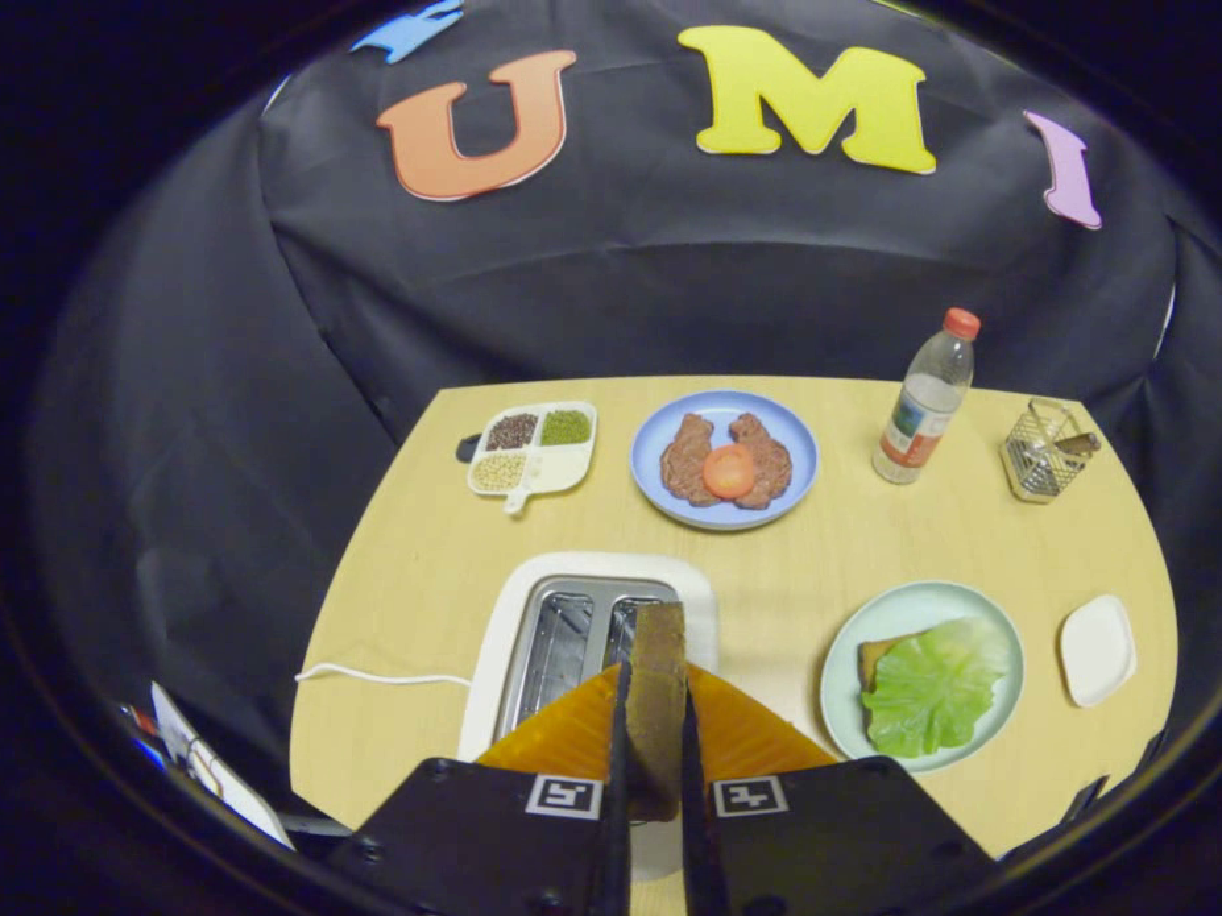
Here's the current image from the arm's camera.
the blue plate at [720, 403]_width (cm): 20.8
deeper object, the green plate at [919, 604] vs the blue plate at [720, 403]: blue plate
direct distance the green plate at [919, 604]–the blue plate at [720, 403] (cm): 35.2
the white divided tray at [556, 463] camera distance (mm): 478
